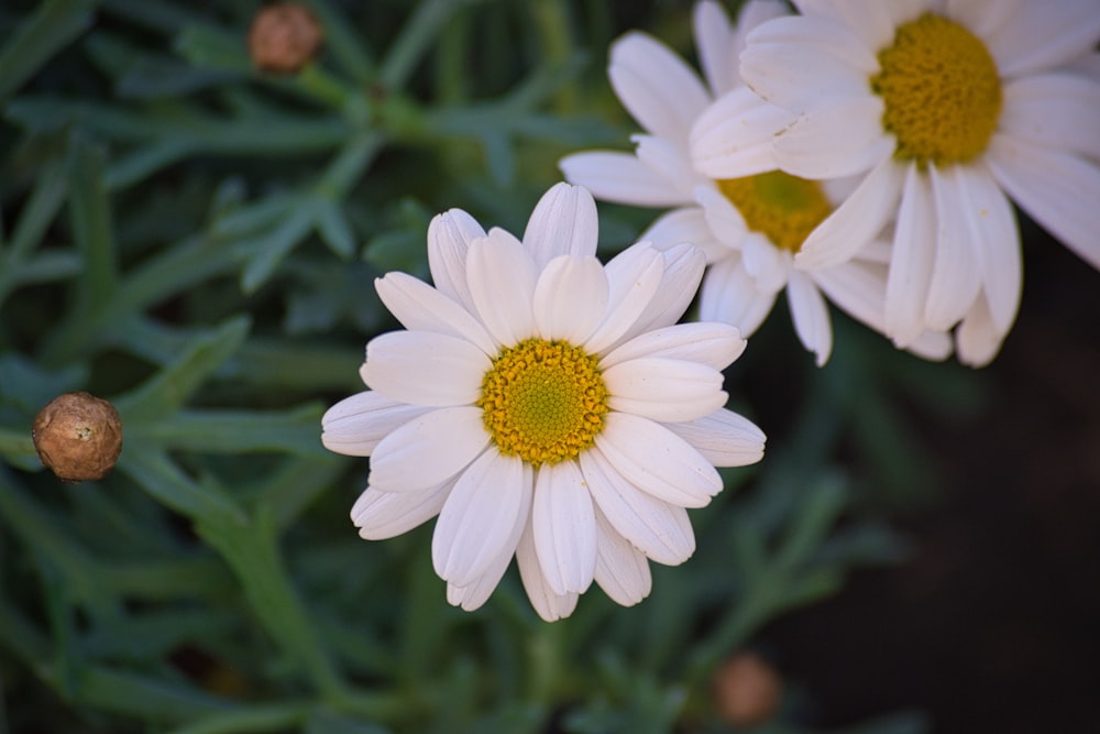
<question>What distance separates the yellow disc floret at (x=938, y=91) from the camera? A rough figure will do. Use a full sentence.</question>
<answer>From the viewpoint of this photo, the yellow disc floret at (x=938, y=91) is 16 centimeters away.</answer>
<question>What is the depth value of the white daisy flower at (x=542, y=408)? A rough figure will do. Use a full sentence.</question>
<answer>The distance between the camera and the white daisy flower at (x=542, y=408) comes out to 15 centimeters.</answer>
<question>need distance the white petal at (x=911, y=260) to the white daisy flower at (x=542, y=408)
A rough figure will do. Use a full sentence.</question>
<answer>distance from the white petal at (x=911, y=260) to the white daisy flower at (x=542, y=408) is roughly 4 centimeters</answer>
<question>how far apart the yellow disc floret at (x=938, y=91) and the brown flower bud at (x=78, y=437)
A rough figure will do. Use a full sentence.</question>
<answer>The distance separating the yellow disc floret at (x=938, y=91) and the brown flower bud at (x=78, y=437) is roughly 9 centimeters.</answer>
